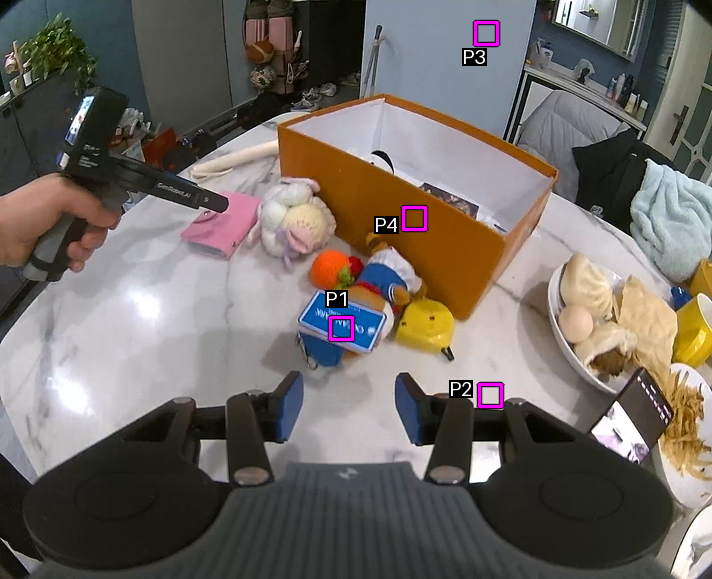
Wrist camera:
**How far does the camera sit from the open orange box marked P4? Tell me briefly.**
29.5 cm, roughly.

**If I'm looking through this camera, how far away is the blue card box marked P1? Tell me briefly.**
I'd estimate 24.6 cm.

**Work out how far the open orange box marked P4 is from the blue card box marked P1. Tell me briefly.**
They're about 12.5 cm apart.

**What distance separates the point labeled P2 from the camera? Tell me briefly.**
Maybe 28.4 cm.

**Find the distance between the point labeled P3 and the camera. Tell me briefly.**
Somewhere near 118.4 cm.

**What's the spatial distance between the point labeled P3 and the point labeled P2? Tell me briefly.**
About 179.7 cm, straight-line.

